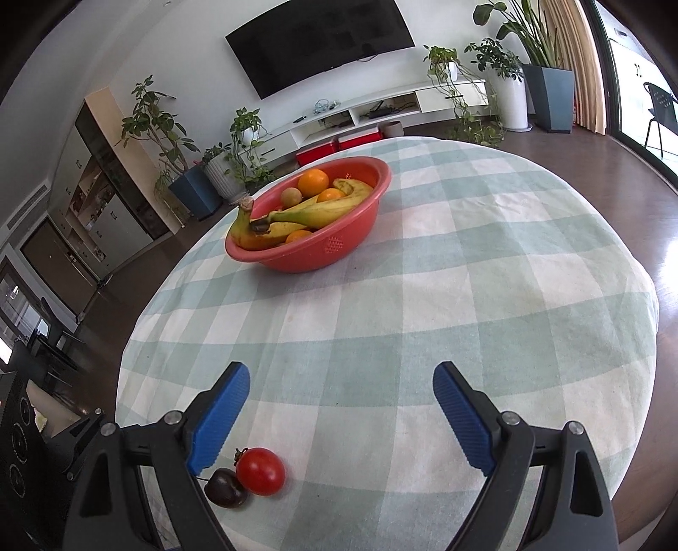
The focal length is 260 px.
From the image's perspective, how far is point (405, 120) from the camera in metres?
1.772

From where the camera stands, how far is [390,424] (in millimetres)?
137

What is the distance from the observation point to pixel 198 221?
97.58 inches

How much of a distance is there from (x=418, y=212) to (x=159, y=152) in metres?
3.260

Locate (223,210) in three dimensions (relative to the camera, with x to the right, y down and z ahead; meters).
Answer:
(-1.130, -0.814, 2.260)

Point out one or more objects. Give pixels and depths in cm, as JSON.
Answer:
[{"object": "red bowl", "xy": [321, 254], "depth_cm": 22.7}, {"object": "tomato", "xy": [259, 471], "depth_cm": 12.1}, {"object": "dark fruit", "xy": [224, 487], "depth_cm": 11.9}]

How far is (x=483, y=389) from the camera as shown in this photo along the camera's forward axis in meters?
0.127

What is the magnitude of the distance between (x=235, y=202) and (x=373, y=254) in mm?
2371

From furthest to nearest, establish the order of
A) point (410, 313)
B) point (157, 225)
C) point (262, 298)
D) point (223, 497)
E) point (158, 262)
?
point (157, 225) → point (158, 262) → point (262, 298) → point (410, 313) → point (223, 497)

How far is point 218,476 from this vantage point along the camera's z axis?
5.00 inches

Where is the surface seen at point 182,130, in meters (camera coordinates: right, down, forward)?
(-1.535, -1.607, 1.819)

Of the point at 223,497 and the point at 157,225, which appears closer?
the point at 223,497

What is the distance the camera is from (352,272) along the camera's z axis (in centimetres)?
23.4

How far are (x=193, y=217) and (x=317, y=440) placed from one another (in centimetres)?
327.8

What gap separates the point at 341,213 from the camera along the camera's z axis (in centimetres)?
20.6

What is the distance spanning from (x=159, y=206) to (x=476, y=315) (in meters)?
3.377

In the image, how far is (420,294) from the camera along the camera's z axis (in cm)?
19.0

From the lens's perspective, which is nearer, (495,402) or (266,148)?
(495,402)
